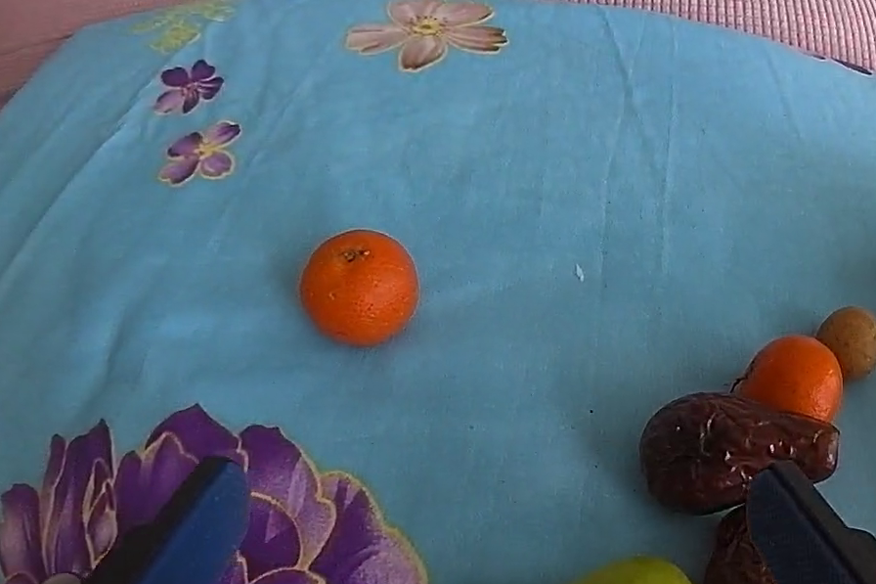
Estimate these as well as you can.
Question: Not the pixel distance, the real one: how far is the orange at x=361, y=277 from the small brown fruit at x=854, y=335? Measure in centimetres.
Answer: Around 16.6 cm

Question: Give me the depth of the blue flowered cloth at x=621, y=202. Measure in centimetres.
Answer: Around 23.8 cm

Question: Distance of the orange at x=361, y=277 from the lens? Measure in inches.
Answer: Around 7.3 in

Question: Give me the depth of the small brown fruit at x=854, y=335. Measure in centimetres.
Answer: Around 17.8 cm

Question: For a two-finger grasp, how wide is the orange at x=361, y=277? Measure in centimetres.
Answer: Around 3.8 cm

